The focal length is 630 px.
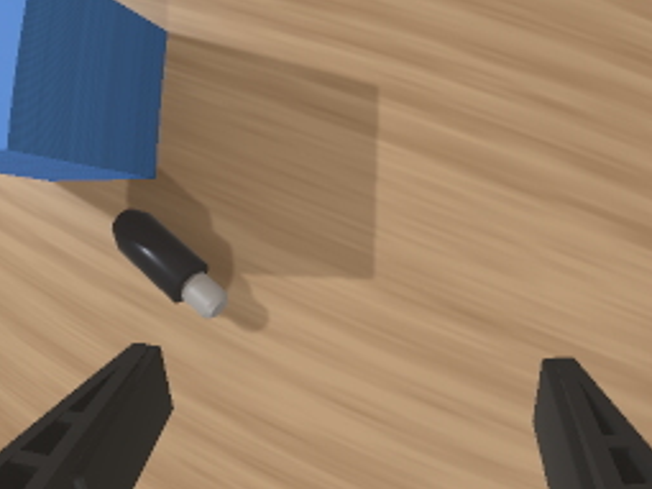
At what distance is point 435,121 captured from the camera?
0.200 meters

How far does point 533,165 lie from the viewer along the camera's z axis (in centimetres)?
19.1

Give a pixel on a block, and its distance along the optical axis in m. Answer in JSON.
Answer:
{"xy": [34, 78], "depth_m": 0.165}

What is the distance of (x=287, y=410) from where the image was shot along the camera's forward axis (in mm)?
215

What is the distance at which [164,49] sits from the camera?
0.231 meters

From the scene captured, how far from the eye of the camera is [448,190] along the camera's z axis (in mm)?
199

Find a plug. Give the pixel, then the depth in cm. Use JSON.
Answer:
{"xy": [167, 262], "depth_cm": 21.0}

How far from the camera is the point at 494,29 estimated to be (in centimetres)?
19.5

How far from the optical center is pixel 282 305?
0.216 metres

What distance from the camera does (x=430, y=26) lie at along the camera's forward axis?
0.659 feet
